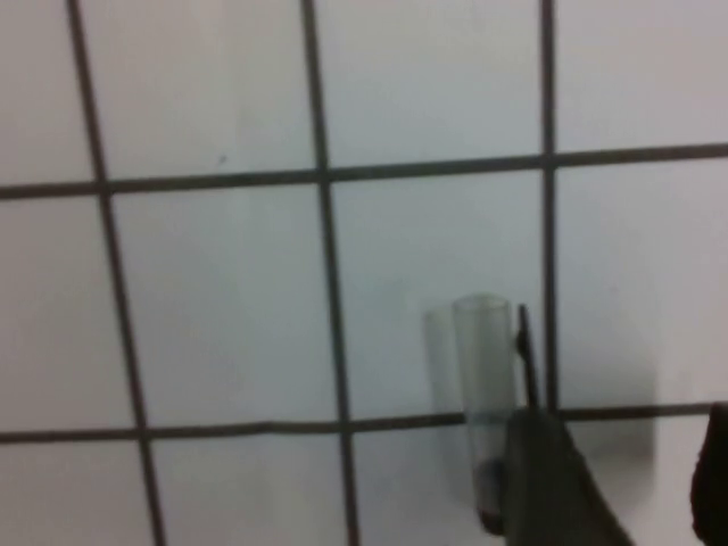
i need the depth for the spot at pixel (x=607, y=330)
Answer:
approx. 0.186 m
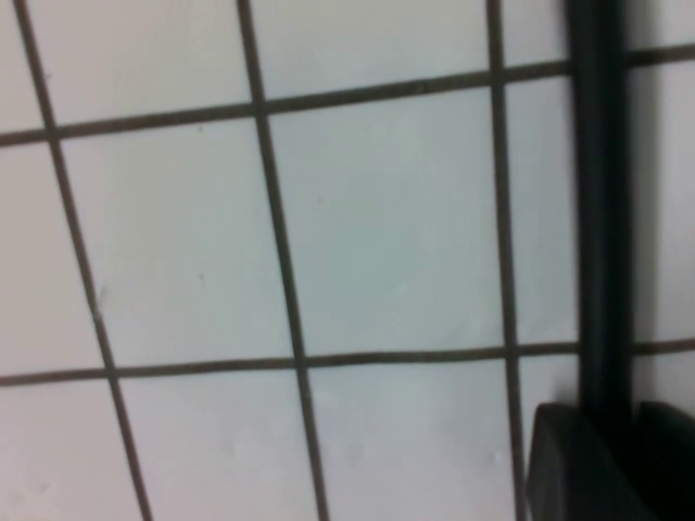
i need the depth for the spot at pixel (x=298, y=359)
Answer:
approx. 0.160 m
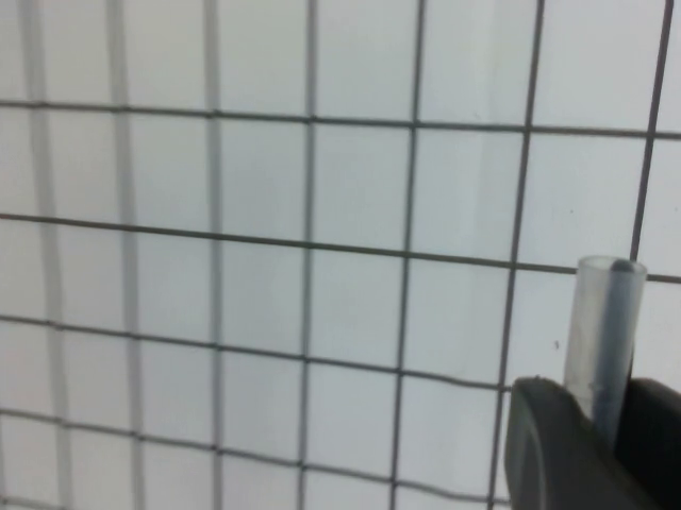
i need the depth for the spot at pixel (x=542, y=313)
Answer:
approx. 0.345 m
